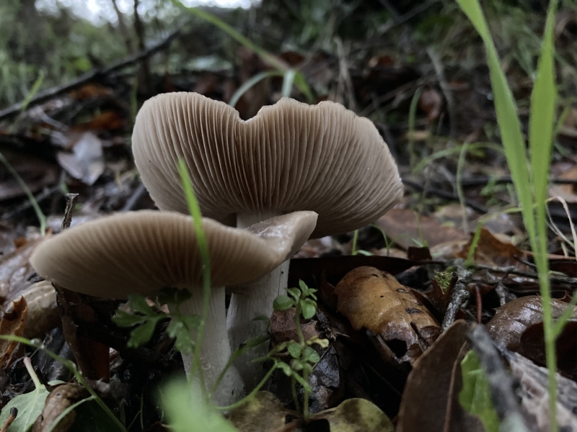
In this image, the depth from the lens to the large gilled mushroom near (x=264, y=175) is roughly 179 mm.
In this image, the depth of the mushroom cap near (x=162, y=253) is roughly 134 mm.
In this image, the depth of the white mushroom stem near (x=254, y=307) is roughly 183 mm.
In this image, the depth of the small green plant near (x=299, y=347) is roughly 147 mm.
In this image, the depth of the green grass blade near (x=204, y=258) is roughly 125 mm.
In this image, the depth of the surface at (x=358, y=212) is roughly 203 mm.
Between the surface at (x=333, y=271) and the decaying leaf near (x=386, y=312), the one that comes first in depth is the decaying leaf near (x=386, y=312).
